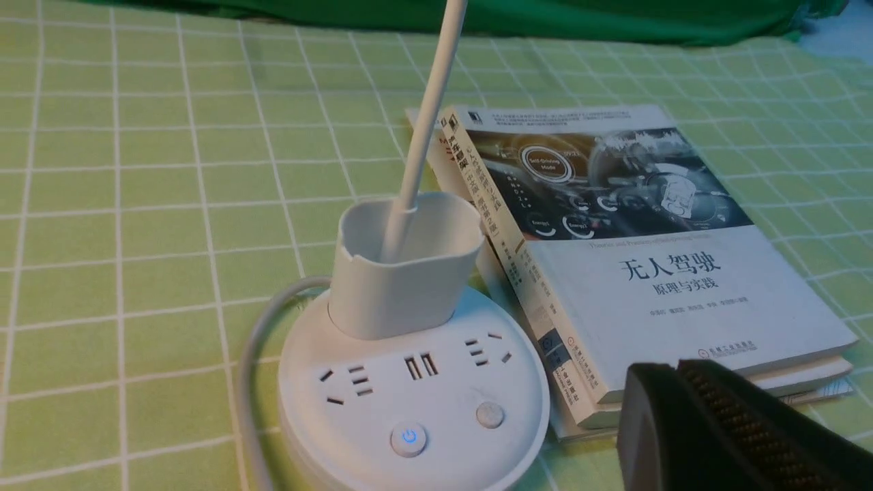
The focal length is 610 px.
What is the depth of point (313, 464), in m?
0.262
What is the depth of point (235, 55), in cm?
49.7
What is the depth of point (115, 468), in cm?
26.8
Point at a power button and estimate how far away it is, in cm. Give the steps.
Position in the image: (407, 434)
Edge pixels: (390, 439), (426, 439)
Span in pixels = 426 - 390 = 36 px
Actual span ~ 1.6 cm
Distance = focal length * actual span / span in pixels = 610 * 1.6 / 36 = 27.1 cm
